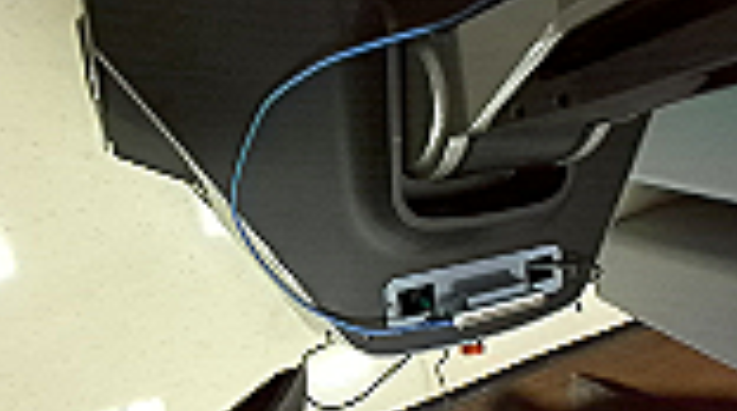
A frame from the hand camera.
[request] How much is the distance from the point at (205, 21) to the point at (196, 333)?
A. 53.4 cm
B. 94.8 cm
C. 168.2 cm
[reply] A
[request] By what amount is the point at (196, 333) deeper than the point at (40, 134)?
A. 13.3 cm
B. 8.1 cm
C. 35.8 cm
D. 21.8 cm
[reply] A
[request] the camera and the point at (205, 21) more than 20 cm apart?
A. No
B. Yes
[reply] B
[request] Which has the lower depth value, the point at (437, 314) or the point at (153, 49)?
A. the point at (153, 49)
B. the point at (437, 314)
[reply] A
[request] Let me know the depth of the point at (323, 304).
A. 62.8 cm
B. 38.8 cm
[reply] B
[request] At what distance from the camera does the point at (470, 125) appear?
A. 14.7 cm
B. 67.5 cm
C. 31.5 cm
[reply] C
